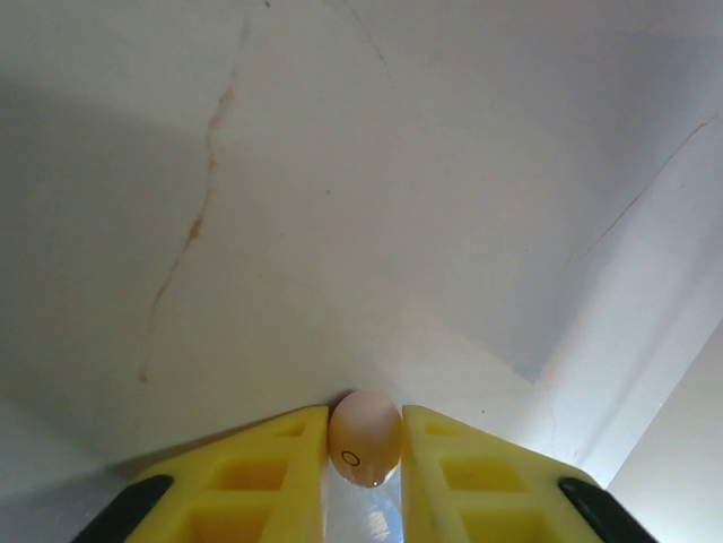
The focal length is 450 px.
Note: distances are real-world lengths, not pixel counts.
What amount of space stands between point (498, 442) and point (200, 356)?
0.050m

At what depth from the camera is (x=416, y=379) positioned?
0.357ft

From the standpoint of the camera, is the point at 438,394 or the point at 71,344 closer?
the point at 71,344

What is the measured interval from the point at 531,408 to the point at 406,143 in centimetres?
13.8

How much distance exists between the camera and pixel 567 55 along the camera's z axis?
0.290ft

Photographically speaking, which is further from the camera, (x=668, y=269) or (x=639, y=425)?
(x=639, y=425)

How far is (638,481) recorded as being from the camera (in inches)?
17.19

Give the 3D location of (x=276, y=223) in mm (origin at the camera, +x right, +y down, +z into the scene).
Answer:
(-12, -7, 65)

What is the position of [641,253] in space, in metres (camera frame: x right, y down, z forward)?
(0.108, -0.007, 0.169)

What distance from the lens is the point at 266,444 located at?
7.4 cm

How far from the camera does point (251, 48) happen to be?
5.2cm

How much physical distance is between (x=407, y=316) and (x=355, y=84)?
0.162ft

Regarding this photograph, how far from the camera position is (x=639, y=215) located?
0.151 metres

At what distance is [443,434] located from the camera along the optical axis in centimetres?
8.0

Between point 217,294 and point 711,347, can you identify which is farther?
point 711,347

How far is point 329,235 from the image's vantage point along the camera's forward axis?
2.83 inches

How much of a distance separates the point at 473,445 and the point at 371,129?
0.176 feet

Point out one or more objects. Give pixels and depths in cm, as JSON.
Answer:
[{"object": "pink earbud", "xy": [363, 436], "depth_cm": 8.6}]
